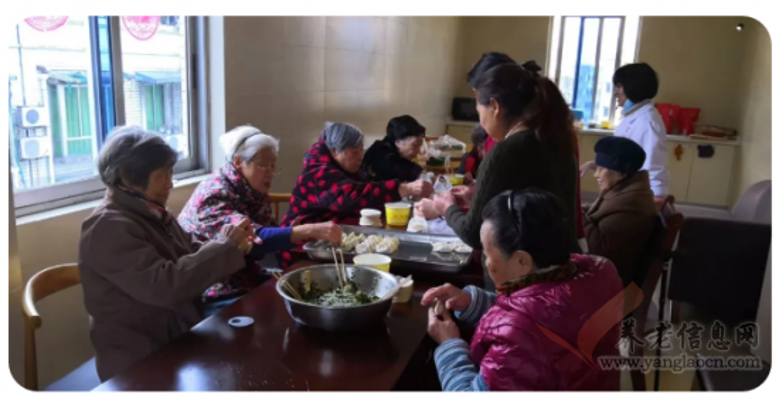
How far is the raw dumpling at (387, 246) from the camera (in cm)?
176.2
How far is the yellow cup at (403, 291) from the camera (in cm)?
141.4
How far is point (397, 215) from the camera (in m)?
2.119
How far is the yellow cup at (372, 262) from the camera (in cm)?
155.4
